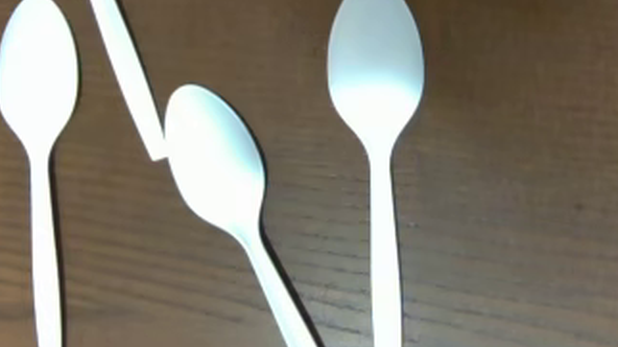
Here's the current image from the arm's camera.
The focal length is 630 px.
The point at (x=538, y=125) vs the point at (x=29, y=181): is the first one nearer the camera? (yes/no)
yes
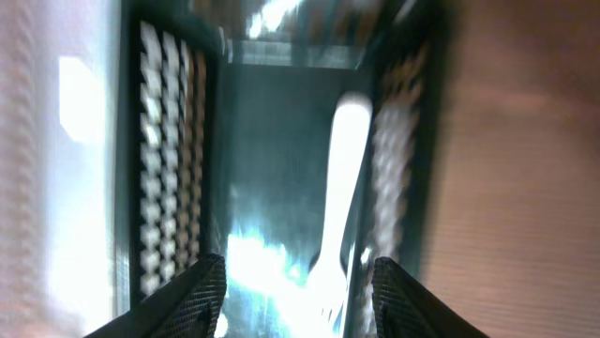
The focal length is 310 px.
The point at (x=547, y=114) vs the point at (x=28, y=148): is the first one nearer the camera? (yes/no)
yes
